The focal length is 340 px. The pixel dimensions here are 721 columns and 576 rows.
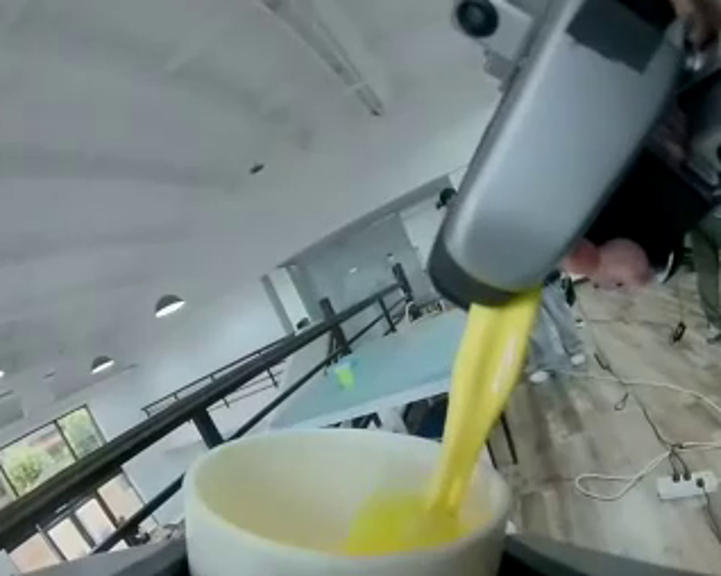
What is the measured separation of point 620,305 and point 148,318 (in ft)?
24.800

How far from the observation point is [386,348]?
1.786 m

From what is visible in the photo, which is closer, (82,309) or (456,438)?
(456,438)

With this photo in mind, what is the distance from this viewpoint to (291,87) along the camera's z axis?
155.74 inches

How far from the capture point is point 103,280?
5.149m

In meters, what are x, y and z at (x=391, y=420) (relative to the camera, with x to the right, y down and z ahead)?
(0.236, 0.972, 2.381)

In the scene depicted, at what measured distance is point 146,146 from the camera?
11.504 feet

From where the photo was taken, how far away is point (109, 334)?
6.006 metres

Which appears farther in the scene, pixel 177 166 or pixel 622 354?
pixel 177 166

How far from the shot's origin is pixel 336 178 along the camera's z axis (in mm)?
5304

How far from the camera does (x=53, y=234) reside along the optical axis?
3.498 meters

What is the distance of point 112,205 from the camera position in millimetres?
3932

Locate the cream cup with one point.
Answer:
(302,538)

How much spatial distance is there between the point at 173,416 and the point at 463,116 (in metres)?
5.282

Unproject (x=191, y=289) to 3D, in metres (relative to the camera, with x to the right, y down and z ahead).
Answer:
(-3.090, -0.080, 5.957)

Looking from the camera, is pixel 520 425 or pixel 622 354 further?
pixel 622 354

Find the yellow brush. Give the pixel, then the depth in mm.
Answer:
(481, 400), 72 mm

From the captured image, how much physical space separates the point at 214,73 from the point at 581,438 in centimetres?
422.3

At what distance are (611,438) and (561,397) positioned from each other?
23.71 inches
